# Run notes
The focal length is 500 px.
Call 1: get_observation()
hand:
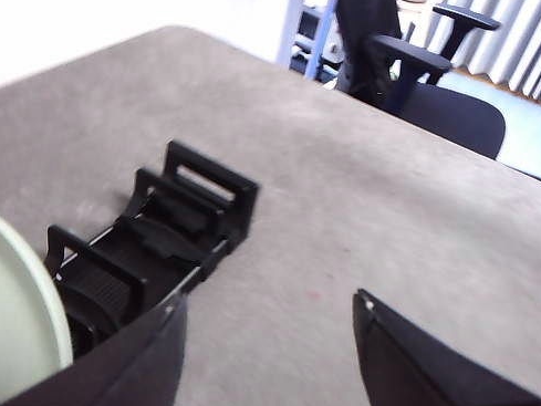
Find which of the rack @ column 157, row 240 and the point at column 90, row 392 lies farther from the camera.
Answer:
rack @ column 157, row 240
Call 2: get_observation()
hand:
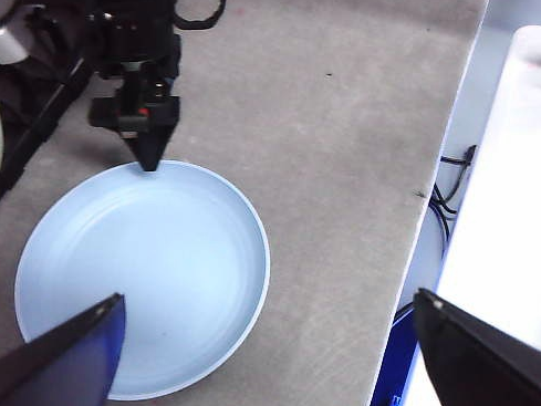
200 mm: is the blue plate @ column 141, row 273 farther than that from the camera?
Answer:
yep
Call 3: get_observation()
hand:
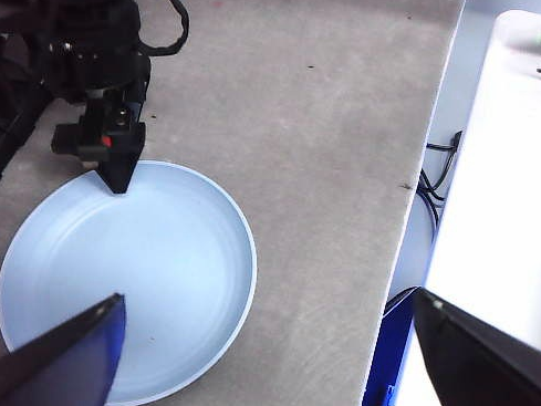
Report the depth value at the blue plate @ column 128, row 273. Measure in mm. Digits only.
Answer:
410
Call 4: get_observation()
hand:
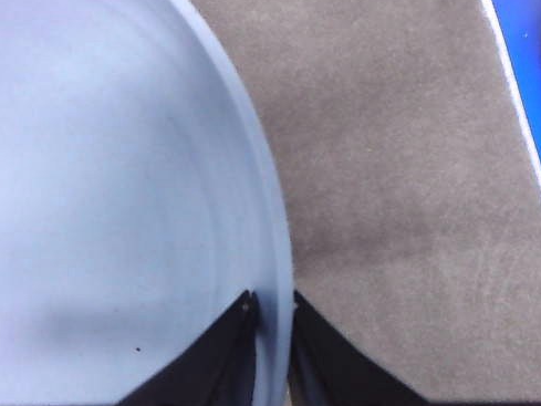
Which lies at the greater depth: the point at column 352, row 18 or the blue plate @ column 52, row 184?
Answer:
point at column 352, row 18
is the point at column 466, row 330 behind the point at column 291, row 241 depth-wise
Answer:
nope
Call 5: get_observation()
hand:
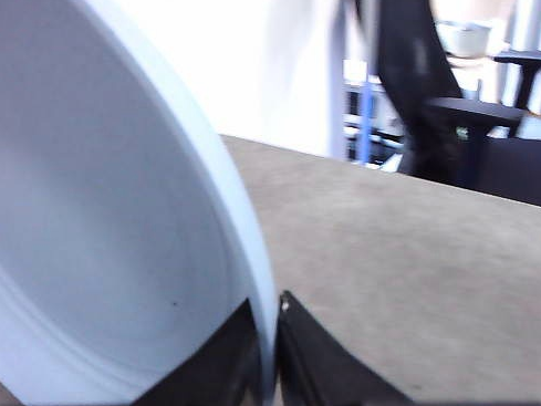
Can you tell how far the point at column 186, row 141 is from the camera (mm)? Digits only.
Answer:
91
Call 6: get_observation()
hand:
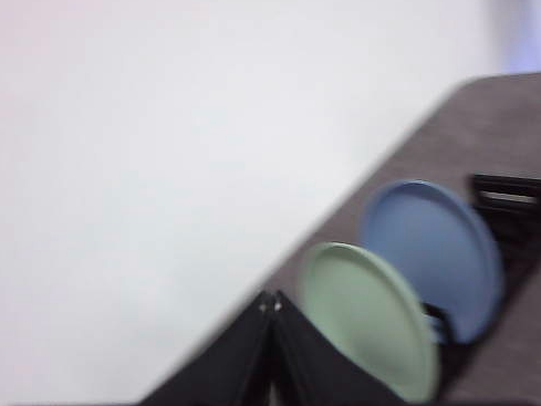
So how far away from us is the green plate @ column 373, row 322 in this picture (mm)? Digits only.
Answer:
545
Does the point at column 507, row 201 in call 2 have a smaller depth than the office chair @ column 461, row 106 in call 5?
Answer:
yep
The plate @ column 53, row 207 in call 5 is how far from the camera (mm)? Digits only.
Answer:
160
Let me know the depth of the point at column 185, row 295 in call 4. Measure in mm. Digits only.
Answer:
158
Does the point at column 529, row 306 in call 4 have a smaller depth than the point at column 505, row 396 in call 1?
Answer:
nope
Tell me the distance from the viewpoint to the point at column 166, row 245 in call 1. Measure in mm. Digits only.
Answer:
522
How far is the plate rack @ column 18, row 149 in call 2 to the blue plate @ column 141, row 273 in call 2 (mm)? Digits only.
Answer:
170
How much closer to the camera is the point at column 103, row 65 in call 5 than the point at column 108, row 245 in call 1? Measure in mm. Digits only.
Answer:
401
